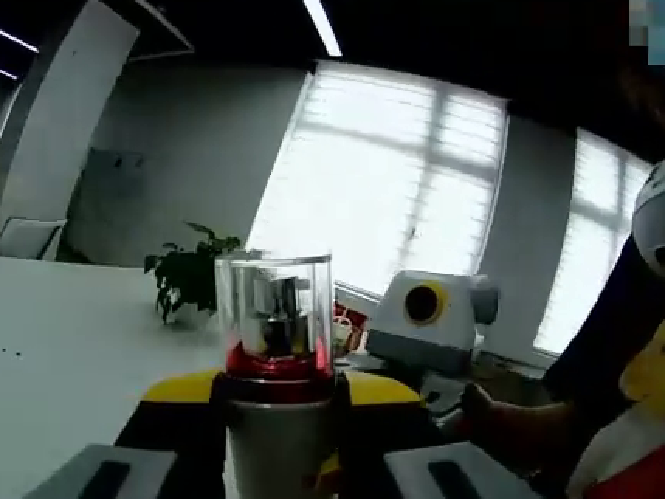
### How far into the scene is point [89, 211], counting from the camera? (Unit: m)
2.92 m

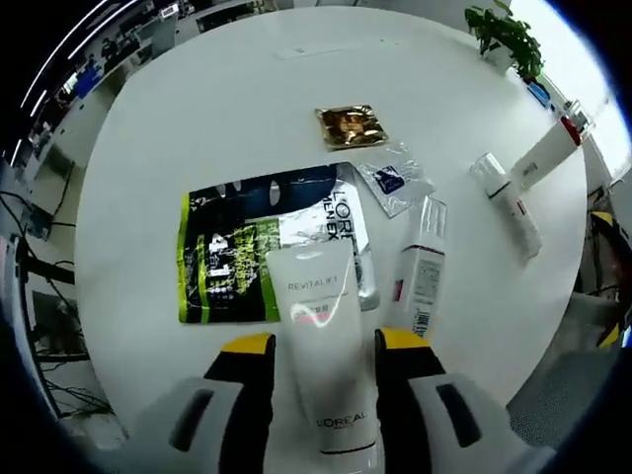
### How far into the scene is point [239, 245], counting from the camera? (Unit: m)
0.15 m

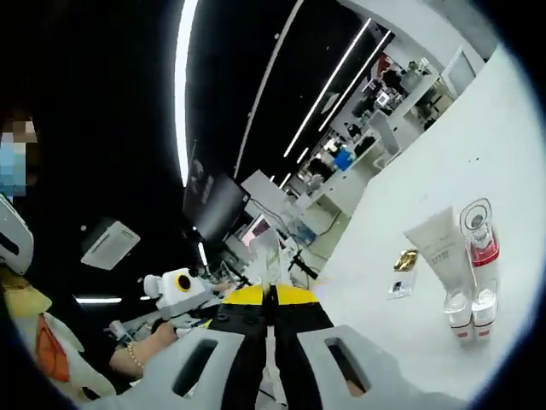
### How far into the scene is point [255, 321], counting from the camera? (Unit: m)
0.07 m

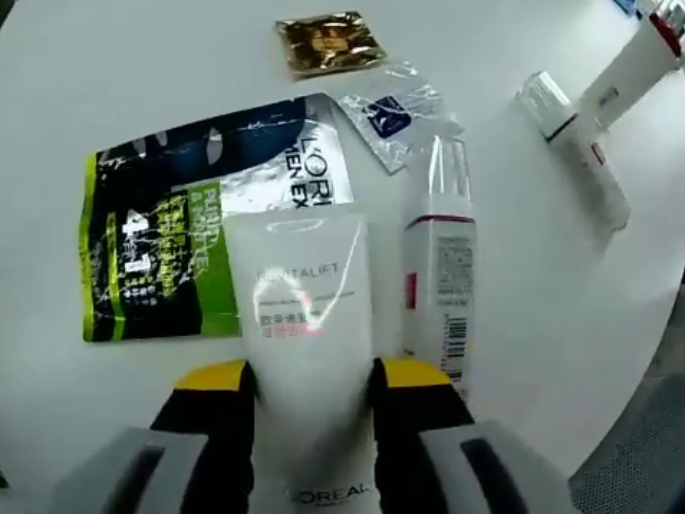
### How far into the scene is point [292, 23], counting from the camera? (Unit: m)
0.17 m

